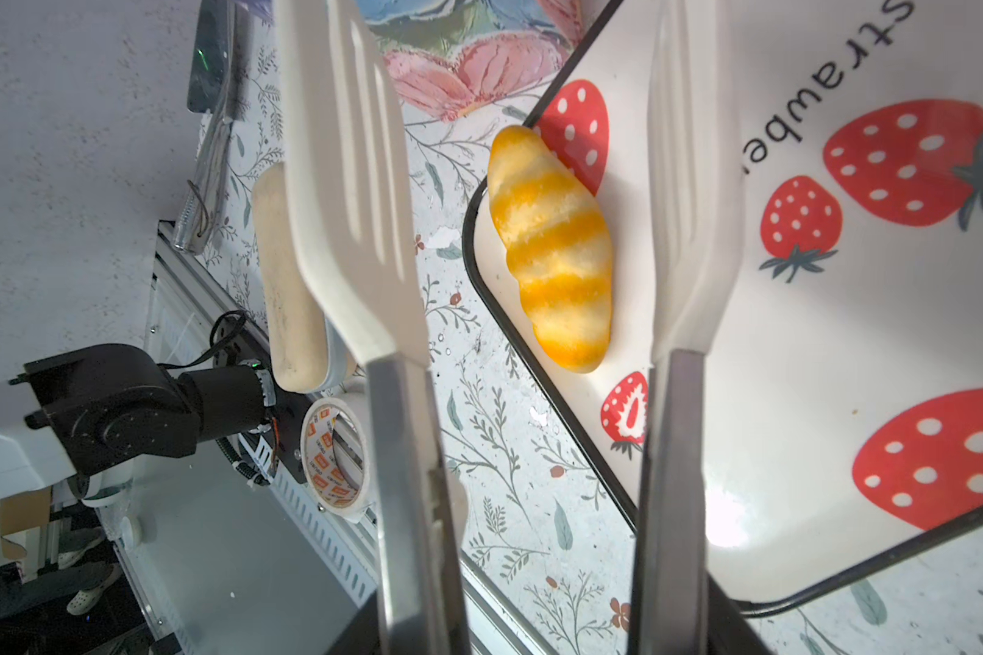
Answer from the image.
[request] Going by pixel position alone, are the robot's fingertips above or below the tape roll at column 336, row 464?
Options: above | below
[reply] below
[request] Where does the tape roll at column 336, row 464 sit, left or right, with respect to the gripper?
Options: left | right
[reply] left
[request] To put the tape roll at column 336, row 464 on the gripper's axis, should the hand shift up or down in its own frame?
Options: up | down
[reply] down
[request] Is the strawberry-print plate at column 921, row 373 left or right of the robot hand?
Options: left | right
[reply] right
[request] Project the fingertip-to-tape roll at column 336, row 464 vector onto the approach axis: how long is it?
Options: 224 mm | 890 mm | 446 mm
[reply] 224 mm
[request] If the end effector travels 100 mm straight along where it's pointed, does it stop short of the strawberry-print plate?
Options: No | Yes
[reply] No
